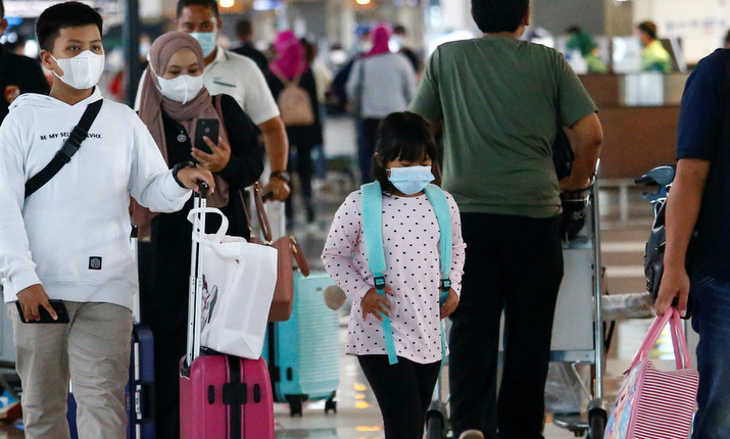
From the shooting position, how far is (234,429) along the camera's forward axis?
11322mm

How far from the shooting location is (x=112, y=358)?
37.6 feet

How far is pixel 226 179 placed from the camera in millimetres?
12914

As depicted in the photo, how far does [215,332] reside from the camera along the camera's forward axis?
36.9ft

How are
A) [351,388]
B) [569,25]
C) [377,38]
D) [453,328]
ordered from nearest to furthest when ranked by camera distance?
[453,328], [351,388], [377,38], [569,25]

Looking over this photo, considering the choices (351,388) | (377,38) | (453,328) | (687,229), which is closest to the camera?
(687,229)

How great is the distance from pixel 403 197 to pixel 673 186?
2104 millimetres

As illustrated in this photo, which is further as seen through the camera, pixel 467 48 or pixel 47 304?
pixel 467 48

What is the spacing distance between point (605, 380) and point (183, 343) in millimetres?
6161

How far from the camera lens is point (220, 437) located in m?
11.3

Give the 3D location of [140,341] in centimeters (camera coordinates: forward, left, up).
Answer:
(1281, 80, -43)

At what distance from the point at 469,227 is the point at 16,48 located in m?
29.0

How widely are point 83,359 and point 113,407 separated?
21 centimetres

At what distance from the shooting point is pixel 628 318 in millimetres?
14970

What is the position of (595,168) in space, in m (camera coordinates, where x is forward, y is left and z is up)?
(14.37, -0.92, 0.20)

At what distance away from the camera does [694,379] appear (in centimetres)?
1031

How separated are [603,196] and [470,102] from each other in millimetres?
34796

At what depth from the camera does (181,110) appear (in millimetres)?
13048

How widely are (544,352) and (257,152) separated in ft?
5.40

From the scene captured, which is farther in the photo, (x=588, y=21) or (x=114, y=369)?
(x=588, y=21)

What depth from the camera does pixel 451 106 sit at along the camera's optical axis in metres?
13.9

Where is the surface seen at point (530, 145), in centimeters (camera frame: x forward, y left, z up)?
(1368, -63, 28)
